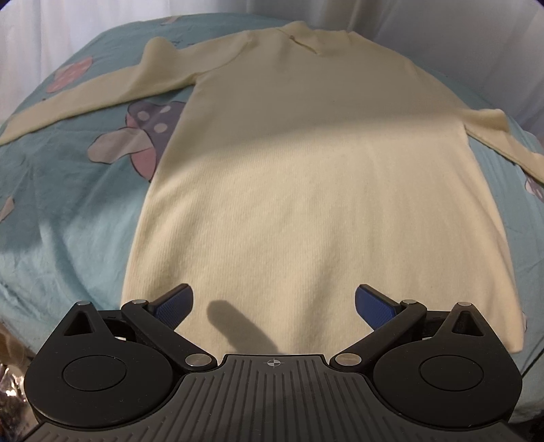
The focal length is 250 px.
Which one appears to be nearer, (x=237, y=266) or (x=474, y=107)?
(x=237, y=266)

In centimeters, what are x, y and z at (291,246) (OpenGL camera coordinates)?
(1.4, -1.6, -18.3)

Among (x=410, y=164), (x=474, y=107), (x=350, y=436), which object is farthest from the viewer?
(x=474, y=107)

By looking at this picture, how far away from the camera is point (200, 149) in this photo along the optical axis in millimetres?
218

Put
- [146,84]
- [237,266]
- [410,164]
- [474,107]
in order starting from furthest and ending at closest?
[474,107] → [146,84] → [410,164] → [237,266]

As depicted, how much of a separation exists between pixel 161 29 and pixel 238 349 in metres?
0.586

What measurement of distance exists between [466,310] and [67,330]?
5.97 inches

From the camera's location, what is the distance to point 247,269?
0.173 metres

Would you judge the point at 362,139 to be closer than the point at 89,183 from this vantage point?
No

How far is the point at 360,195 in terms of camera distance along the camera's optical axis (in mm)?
209

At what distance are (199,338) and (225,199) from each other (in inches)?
4.16

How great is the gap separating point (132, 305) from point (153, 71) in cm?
31.1

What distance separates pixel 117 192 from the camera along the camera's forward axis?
20.0 cm

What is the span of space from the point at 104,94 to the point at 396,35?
24.15 inches

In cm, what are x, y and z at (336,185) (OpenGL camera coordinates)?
(5.5, 3.3, -21.2)

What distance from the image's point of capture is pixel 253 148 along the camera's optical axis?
225mm

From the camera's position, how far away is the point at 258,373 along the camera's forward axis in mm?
57

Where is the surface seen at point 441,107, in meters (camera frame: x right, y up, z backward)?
(0.261, 0.180, -0.301)

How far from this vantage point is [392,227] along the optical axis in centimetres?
19.8

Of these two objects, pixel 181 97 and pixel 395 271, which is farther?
pixel 181 97

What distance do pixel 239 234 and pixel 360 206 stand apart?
102 mm

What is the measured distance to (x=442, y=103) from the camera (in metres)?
0.309

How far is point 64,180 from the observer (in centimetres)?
20.1
